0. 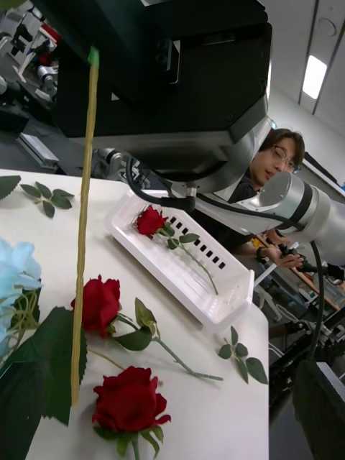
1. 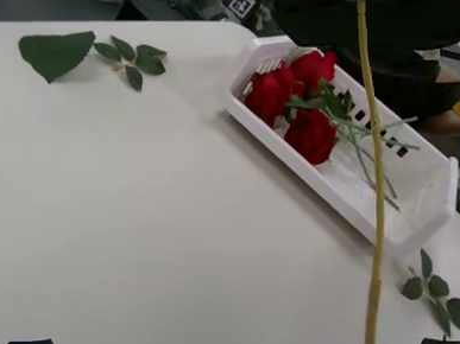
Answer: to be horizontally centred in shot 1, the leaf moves right.
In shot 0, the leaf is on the right.
